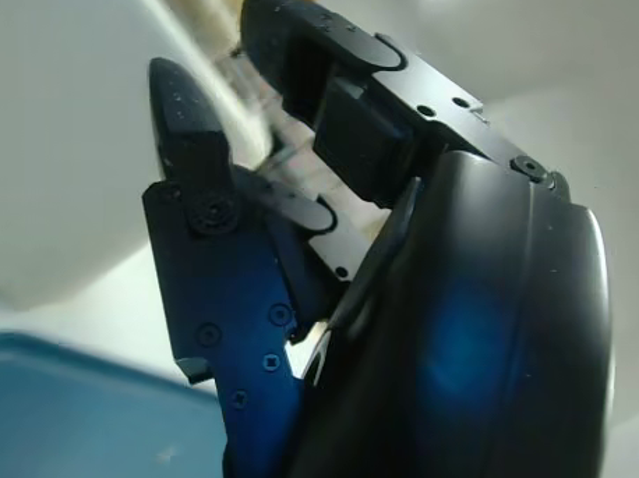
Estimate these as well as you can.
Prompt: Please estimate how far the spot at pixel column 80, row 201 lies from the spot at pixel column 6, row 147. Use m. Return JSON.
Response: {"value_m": 0.04}

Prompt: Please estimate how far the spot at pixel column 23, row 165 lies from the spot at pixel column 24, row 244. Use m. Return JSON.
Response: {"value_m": 0.04}

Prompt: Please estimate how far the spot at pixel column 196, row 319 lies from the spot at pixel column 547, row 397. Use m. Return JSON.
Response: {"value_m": 0.05}

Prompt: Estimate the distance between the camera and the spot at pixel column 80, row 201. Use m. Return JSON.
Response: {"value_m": 0.20}

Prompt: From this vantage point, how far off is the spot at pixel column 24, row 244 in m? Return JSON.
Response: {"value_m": 0.20}

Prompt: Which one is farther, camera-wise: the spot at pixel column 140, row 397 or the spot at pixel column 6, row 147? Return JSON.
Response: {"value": "spot at pixel column 140, row 397"}

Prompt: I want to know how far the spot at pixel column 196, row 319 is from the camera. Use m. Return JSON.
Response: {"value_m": 0.07}

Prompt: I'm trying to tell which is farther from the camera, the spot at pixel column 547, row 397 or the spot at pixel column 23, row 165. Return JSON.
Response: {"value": "spot at pixel column 23, row 165"}

